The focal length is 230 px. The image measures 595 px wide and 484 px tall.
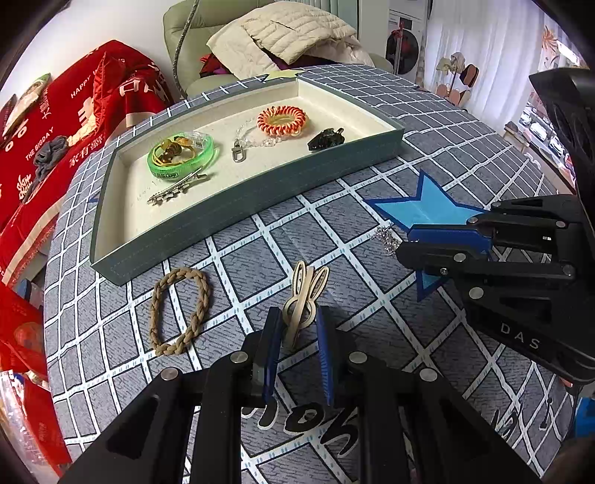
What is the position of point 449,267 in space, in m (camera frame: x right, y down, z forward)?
(0.078, 0.007, 0.102)

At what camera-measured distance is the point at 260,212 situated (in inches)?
6.82

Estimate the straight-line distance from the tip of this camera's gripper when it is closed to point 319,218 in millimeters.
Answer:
73

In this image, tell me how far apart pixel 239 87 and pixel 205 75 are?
609mm

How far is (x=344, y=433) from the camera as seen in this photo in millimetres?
93

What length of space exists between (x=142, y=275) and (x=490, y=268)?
224 mm

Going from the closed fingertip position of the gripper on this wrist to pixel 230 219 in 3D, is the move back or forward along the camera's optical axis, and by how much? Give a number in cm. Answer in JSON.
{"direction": "forward", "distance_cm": 3.1}

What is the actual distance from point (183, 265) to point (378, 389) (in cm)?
14.6

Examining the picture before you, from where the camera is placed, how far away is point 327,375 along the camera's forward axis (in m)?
0.07

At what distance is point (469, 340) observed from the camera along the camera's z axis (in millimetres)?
112

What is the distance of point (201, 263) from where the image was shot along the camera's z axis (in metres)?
0.15

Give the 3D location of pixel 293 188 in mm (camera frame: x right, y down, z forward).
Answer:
(-5, -50, 172)

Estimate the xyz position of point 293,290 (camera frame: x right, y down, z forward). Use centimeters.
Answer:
(-0.4, 2.2, 13.9)

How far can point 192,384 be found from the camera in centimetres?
6.6

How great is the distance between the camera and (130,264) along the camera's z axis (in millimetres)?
135

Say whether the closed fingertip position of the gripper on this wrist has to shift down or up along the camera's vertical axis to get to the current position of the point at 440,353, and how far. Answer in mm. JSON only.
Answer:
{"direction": "down", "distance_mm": 25}

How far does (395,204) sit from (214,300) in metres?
0.15

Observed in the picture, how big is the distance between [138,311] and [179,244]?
0.06 metres

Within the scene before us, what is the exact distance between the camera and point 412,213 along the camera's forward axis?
0.17 meters

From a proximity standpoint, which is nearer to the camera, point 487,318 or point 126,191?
point 487,318

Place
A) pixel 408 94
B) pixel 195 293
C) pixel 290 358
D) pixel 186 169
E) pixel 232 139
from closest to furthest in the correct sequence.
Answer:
1. pixel 290 358
2. pixel 195 293
3. pixel 186 169
4. pixel 232 139
5. pixel 408 94

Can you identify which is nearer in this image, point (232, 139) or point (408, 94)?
point (232, 139)

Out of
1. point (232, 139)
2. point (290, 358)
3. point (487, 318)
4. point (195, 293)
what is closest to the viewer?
point (487, 318)

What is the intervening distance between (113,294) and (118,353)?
5.1cm

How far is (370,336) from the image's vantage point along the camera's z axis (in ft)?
0.40

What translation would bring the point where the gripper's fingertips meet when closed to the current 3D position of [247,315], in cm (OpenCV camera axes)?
(-3.1, 0.1, 0.1)

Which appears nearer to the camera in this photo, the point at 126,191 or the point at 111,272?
the point at 111,272
